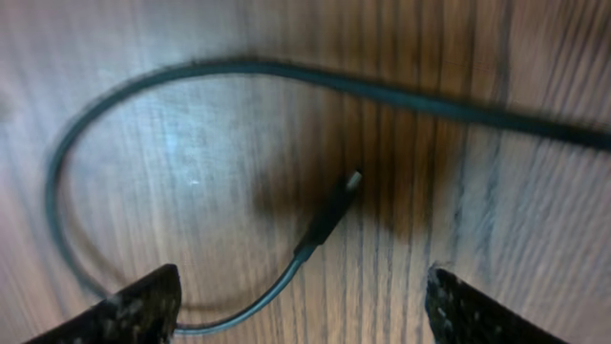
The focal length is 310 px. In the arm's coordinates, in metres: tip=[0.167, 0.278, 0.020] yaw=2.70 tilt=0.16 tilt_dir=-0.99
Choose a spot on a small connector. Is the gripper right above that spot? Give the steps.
Small connector: pixel (327, 218)
Going straight down, the gripper lands at: (314, 233)
Gap right in the picture ≈ 0.005 m
Gap up in the picture ≈ 0.008 m
Picture right, in the arm's axes = (cos(yaw), sin(yaw)) = (cos(2.70), sin(2.70)) = (-0.904, 0.427)
Picture up, in the arm's axes = (-sin(yaw), cos(yaw)) = (-0.427, -0.904)
Move = gap right × picture right + gap up × picture up = 0.005 × (-0.904, 0.427) + 0.008 × (-0.427, -0.904) = (-0.008, -0.005) m
New position = tip + move = (0.167, 0.278) + (-0.008, -0.005) = (0.159, 0.273) m
Length of the move = √((-0.008)² + (-0.005)²) = 0.009 m
Lined up (within 0.02 m)? 0.009 < 0.02, so yes
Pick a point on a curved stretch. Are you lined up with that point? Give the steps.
Curved stretch: pixel (449, 109)
Going straight down, the gripper lands at: (314, 233)
Gap right in the picture ≈ 0.042 m
Gap up in the picture ≈ 0.050 m
Picture right, in the arm's axes = (cos(yaw), sin(yaw)) = (cos(2.70), sin(2.70)) = (-0.904, 0.427)
Picture up, in the arm's axes = (-sin(yaw), cos(yaw)) = (-0.427, -0.904)
Move = gap right × picture right + gap up × picture up = 0.042 × (-0.904, 0.427) + 0.050 × (-0.427, -0.904) = (-0.059, -0.027) m
New position = tip + move = (0.167, 0.278) + (-0.059, -0.027) = (0.108, 0.251) m
Length of the move = √((-0.059)² + (-0.027)²) = 0.065 m
Lined up (within 0.02 m)? 0.065 ≥ 0.02, so no
